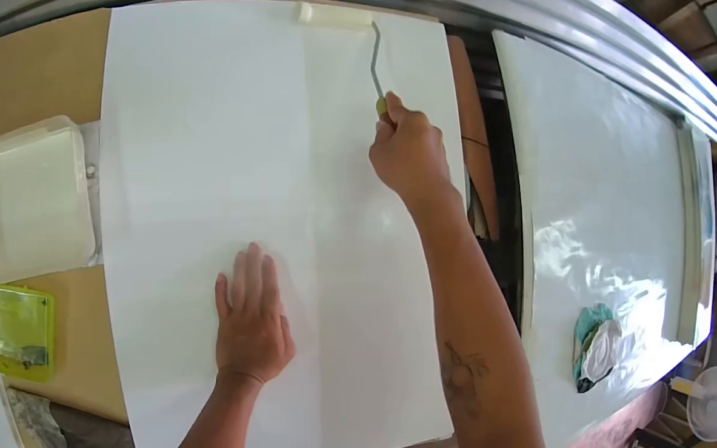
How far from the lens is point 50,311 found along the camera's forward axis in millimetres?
345

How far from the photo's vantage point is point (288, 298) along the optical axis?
1.550ft

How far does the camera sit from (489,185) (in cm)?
62.3

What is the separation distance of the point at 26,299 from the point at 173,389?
0.800 ft

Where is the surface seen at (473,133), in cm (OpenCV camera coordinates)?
(19.7, -15.6, 60.0)

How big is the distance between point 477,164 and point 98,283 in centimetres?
60.1

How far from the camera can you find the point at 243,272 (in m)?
0.434

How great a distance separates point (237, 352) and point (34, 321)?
0.294 metres

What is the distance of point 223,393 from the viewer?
368 mm

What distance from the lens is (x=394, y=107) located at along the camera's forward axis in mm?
407

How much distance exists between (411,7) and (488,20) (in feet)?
0.557

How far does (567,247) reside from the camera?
608mm

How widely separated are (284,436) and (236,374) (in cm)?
15.3

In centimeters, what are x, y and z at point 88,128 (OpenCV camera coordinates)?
(-33.6, -13.8, 37.3)

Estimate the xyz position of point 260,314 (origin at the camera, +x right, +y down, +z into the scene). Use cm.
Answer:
(-11.6, 10.8, 42.1)

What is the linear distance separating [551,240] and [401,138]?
0.378 metres

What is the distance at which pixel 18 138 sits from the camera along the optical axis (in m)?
0.303

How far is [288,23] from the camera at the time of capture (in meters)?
0.455
